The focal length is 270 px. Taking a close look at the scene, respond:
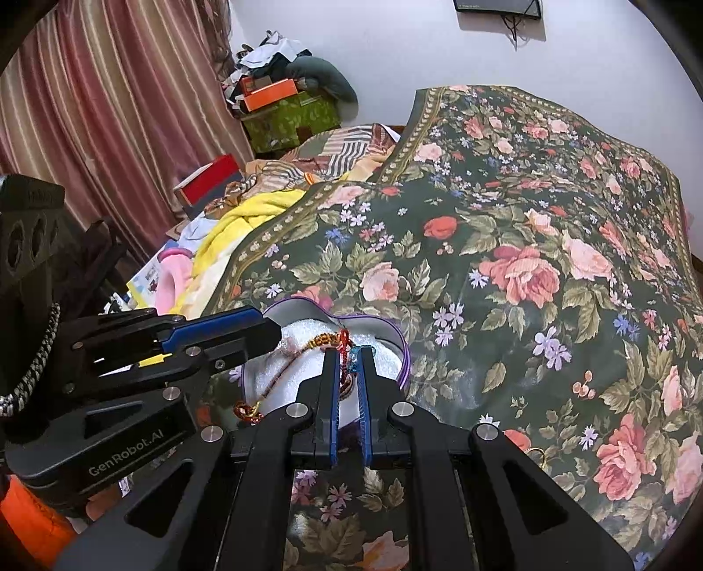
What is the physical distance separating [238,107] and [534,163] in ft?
5.11

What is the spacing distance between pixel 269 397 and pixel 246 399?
0.65 inches

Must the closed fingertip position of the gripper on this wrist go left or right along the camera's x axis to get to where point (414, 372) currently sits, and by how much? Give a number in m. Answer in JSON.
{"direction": "right", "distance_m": 0.045}

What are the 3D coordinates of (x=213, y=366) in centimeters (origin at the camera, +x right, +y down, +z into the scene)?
(-5.5, 3.2, 10.4)

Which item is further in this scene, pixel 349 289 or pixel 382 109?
pixel 382 109

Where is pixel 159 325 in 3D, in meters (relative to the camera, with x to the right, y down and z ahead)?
(-0.099, 0.019, 0.122)

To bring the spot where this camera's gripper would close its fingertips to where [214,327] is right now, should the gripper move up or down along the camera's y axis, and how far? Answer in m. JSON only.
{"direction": "up", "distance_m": 0.018}

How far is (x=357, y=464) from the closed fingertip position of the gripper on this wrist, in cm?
6.3

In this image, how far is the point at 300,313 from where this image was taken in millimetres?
177

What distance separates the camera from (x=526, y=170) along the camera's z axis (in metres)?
0.36

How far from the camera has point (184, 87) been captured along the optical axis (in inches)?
42.96

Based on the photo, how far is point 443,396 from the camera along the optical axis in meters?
0.15

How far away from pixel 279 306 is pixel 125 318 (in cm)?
10.2

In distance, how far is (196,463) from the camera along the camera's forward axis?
5.2 cm

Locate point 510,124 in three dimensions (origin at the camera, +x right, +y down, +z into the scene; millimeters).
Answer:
(365, -362, 423)

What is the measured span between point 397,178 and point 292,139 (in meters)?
1.15

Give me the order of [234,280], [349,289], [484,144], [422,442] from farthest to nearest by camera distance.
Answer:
[484,144] > [234,280] > [349,289] > [422,442]

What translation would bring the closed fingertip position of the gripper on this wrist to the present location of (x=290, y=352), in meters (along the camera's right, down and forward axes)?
(-0.033, 0.001, 0.030)

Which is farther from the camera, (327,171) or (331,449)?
(327,171)

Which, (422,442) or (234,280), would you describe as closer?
(422,442)

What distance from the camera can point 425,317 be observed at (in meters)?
0.18

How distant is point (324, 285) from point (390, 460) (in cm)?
16.7

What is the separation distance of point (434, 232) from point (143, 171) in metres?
1.65

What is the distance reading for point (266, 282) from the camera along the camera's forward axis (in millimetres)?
235

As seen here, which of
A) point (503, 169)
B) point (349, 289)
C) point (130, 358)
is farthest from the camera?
point (503, 169)

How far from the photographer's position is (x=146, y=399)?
6.8cm

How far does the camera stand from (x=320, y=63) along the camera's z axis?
1095 millimetres
